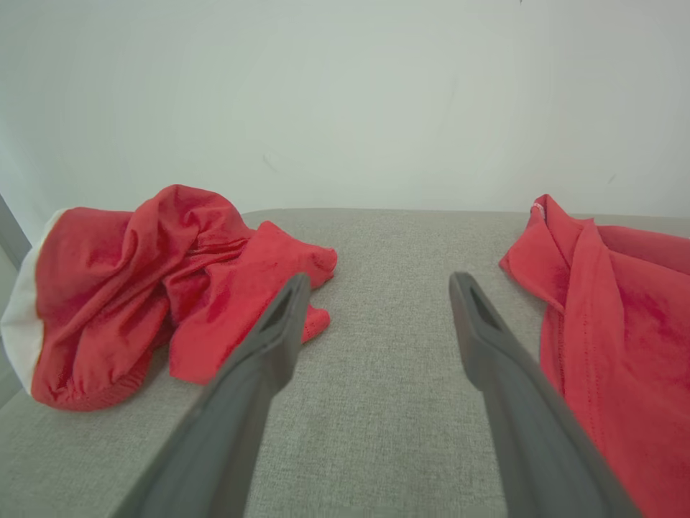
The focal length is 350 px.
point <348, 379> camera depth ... 22.0 centimeters
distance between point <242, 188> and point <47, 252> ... 48.9 centimeters
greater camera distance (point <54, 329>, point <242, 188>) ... Point <242, 188>
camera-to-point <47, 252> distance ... 19.8 centimeters
